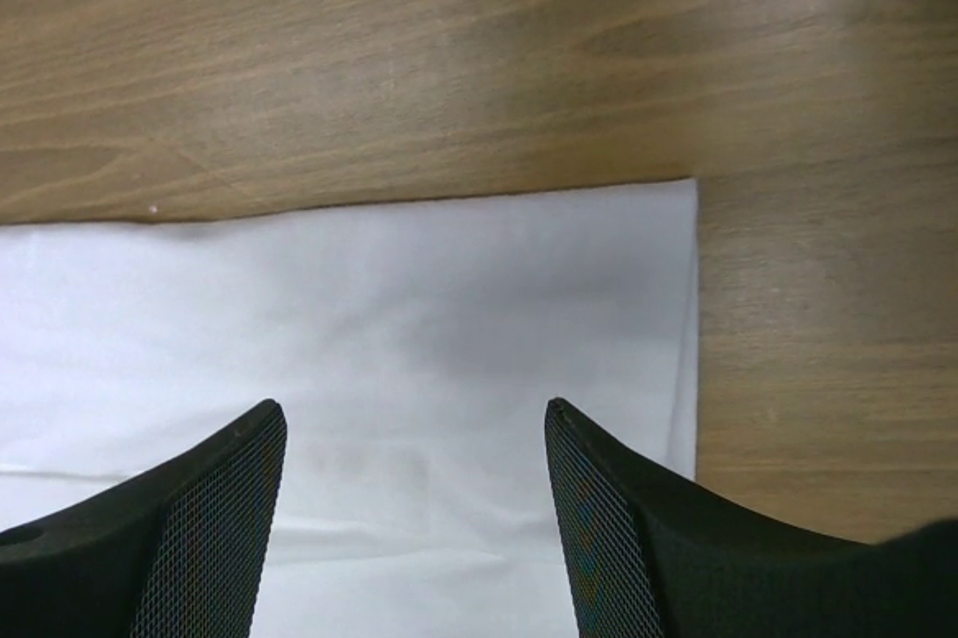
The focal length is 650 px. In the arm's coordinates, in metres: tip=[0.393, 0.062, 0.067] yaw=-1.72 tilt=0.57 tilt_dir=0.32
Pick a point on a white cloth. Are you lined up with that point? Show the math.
White cloth: pixel (412, 333)
Where the gripper would land: (463, 334)
Error right in the image ≈ -0.016 m
Error up in the image ≈ -0.001 m
Image right, in the arm's axes = (cos(yaw), sin(yaw)) = (cos(-1.72), sin(-1.72)) = (-0.149, -0.989)
Image up, in the arm's axes = (-sin(yaw), cos(yaw)) = (0.989, -0.149)
Move = error right · image right + error up · image up = -0.016 · (-0.149, -0.989) + (-0.001) · (0.989, -0.149) = (0.001, 0.016) m
New position = tip + move = (0.393, 0.062) + (0.001, 0.016) = (0.394, 0.078) m
Length of the move = √(0.001² + 0.016²) = 0.016 m
Lined up (within 0.02 m)? 0.016 < 0.02, so yes
